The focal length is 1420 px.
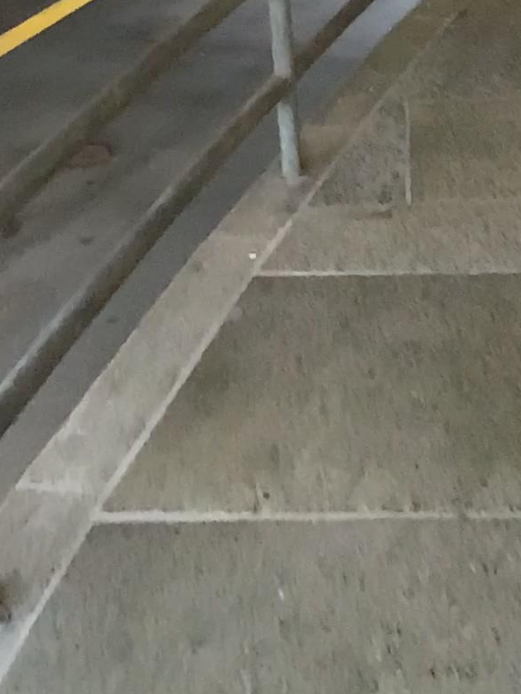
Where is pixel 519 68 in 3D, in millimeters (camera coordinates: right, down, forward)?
(626, -671, 3364)

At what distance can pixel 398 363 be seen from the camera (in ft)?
7.53

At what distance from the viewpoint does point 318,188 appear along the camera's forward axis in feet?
9.43

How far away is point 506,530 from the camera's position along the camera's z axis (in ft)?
6.28

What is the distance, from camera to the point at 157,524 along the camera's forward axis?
2.00 m

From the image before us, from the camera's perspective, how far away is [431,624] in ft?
5.83

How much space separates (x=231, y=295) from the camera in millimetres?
2533

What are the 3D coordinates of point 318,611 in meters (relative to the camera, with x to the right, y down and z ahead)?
(0.07, 0.32, 1.82)

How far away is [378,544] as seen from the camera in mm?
1919

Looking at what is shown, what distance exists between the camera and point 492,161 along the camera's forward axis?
290cm

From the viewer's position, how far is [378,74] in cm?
340
